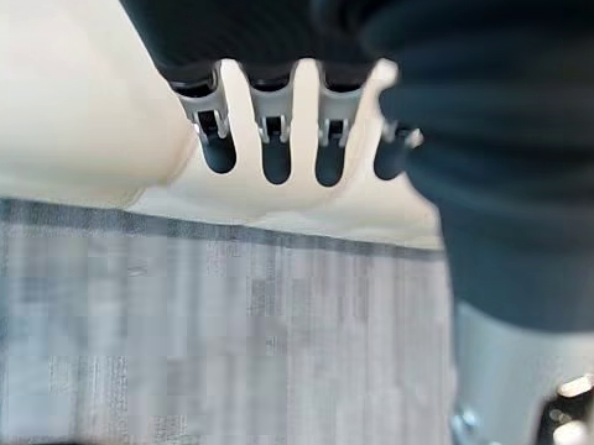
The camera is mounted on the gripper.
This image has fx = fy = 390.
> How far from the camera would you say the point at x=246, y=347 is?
The range from the camera to the point at x=246, y=347 is 28.1in.
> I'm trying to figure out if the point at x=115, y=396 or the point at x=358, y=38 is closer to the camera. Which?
Of the point at x=115, y=396 and the point at x=358, y=38, the camera is closer to the point at x=358, y=38.
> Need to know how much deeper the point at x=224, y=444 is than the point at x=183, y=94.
The depth gap between the point at x=183, y=94 and the farther point at x=224, y=444 is 21.1in.
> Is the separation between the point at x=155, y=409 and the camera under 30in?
yes
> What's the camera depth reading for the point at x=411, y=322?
The camera sees the point at x=411, y=322 at a depth of 37.9in.
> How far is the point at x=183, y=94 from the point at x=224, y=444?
Straight-line distance, the point at x=183, y=94 to the point at x=224, y=444: 27.5in.
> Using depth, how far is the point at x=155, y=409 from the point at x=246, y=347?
In the real scene, the point at x=155, y=409 and the point at x=246, y=347 are separated by 6.8in, point to point.
